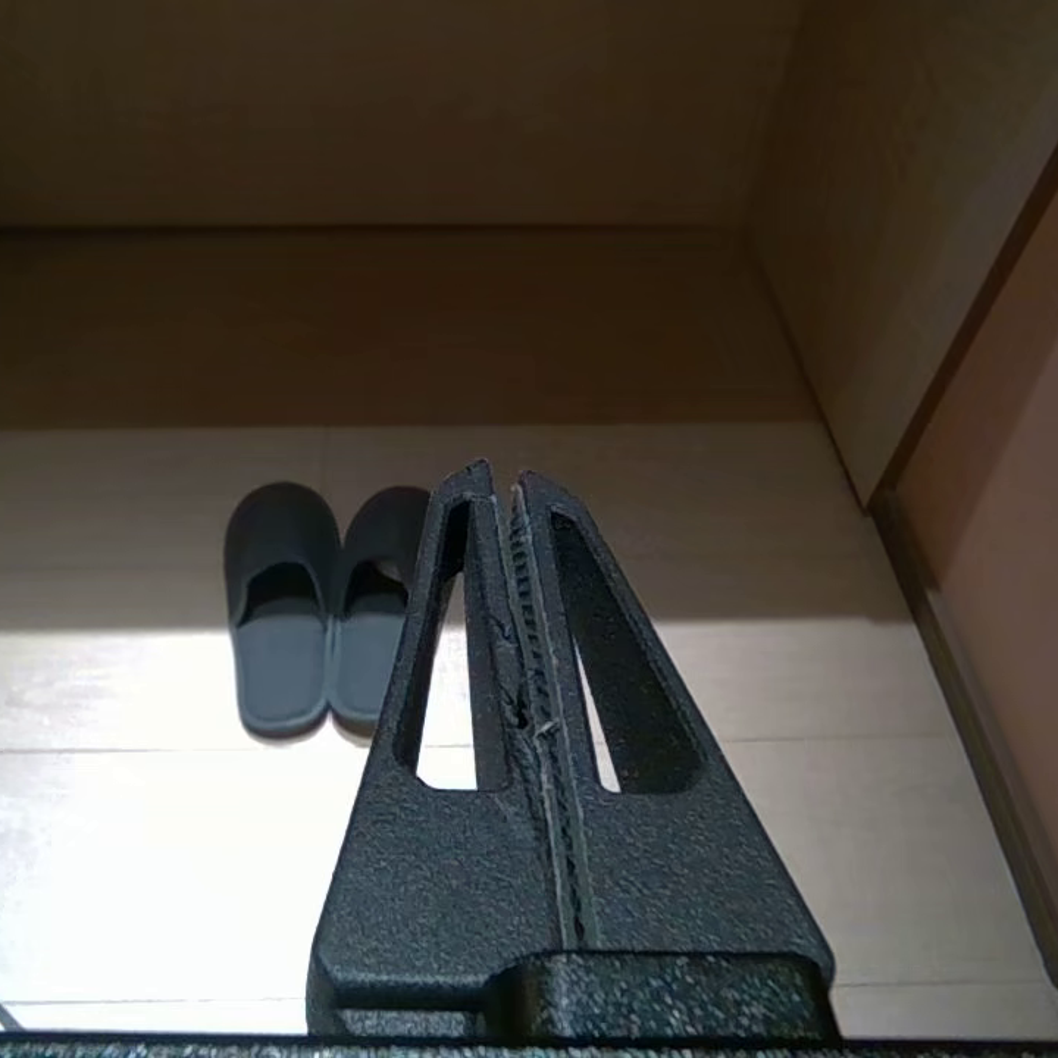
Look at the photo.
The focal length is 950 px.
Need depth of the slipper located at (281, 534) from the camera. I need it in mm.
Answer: Roughly 868 mm.
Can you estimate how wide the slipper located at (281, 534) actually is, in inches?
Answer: It measures about 3.3 in.
